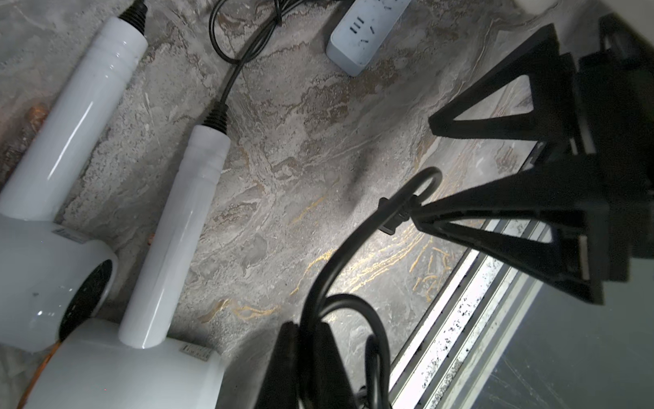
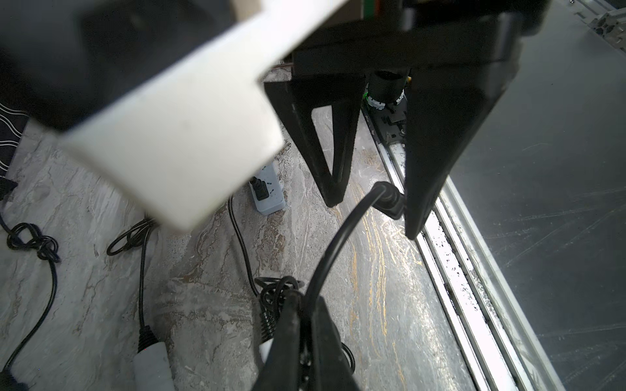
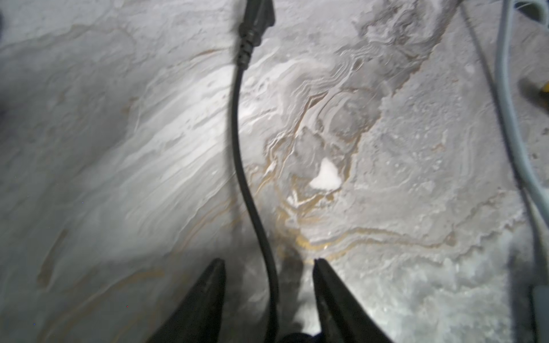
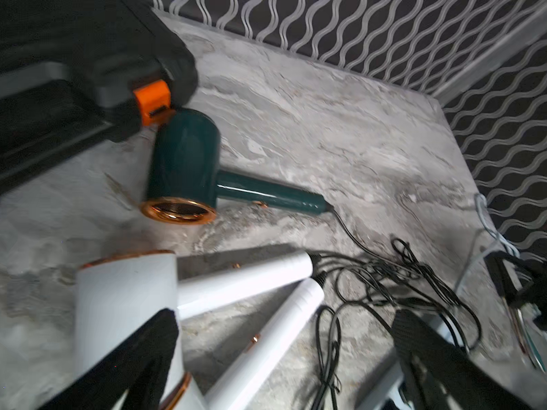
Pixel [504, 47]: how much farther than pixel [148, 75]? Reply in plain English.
321mm, approximately.
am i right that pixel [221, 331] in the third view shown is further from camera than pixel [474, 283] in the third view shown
No
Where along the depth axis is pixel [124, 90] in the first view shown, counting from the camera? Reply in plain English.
Pixel [124, 90] in the first view shown sits about 218mm away.
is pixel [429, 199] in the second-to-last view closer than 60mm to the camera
No
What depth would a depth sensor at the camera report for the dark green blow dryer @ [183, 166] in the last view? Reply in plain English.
I'd estimate 235mm.
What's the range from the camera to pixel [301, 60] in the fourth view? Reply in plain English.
About 476mm.
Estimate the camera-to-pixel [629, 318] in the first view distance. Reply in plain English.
Maybe 345mm.
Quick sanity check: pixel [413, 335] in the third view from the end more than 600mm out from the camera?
No
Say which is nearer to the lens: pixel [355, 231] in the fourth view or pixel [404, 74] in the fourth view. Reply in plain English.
It looks like pixel [355, 231] in the fourth view is nearer.
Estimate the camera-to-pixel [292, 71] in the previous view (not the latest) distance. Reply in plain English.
Roughly 138mm.
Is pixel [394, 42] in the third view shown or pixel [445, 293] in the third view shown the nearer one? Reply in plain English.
Looks like pixel [445, 293] in the third view shown.
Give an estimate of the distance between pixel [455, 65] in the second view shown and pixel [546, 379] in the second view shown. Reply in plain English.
Close to 377mm.
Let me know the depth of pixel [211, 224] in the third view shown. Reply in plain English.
Roughly 103mm.
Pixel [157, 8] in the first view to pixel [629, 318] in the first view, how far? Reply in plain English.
Roughly 592mm in a straight line.
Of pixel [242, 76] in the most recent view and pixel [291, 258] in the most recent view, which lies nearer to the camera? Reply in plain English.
It looks like pixel [291, 258] in the most recent view is nearer.
